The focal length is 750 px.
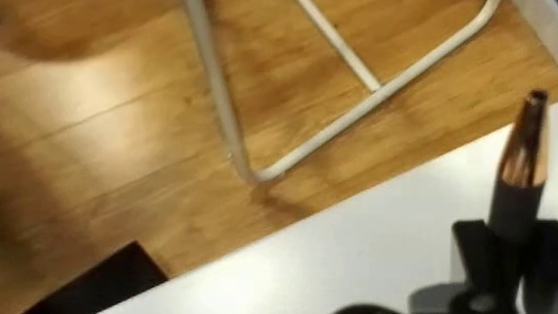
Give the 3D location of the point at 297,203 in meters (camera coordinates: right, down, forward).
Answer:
(0.030, 0.069, 1.118)

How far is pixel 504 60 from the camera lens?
118.2cm

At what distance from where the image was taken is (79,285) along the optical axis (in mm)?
956

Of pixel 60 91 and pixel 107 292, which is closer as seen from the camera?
pixel 107 292

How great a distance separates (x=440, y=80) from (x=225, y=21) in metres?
0.374

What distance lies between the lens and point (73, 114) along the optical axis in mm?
1223

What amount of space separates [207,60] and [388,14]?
0.469 m

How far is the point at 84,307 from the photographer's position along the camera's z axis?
0.944 m

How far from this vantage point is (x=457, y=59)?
1190mm

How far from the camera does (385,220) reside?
0.283 m

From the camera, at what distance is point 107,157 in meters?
1.182

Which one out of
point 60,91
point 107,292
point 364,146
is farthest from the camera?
point 60,91

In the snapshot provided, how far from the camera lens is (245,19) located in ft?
4.198

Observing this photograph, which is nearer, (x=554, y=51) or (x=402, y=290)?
(x=402, y=290)

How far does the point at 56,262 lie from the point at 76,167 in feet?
0.491

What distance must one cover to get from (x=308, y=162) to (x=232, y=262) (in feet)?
2.833

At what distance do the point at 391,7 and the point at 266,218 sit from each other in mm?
424

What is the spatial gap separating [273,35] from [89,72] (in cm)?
30.0

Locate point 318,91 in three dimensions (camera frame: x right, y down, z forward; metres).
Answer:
(0.064, -0.103, 1.195)

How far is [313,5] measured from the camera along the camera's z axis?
1.265 metres

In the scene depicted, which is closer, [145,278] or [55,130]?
[145,278]

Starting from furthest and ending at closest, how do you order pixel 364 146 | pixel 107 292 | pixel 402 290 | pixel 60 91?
pixel 60 91 → pixel 364 146 → pixel 107 292 → pixel 402 290

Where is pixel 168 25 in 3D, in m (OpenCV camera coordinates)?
(-0.179, -0.217, 1.287)
